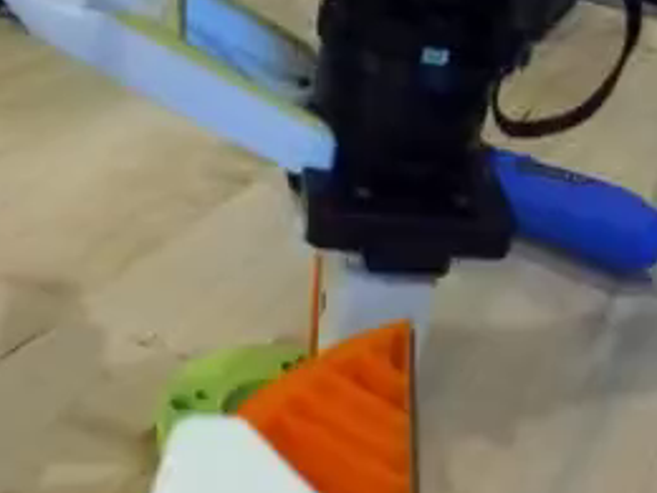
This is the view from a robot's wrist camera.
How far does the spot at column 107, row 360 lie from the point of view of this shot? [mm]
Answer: Roughly 417 millimeters from the viewpoint.
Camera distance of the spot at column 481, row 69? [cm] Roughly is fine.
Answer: Its depth is about 26 centimeters.
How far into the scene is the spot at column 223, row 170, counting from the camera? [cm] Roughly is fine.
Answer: The camera is 57 centimeters from the spot at column 223, row 170.
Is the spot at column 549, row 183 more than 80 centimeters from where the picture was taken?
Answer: no
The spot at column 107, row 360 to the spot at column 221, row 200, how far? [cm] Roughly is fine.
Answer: About 15 centimeters apart.
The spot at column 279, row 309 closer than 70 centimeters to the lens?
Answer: yes
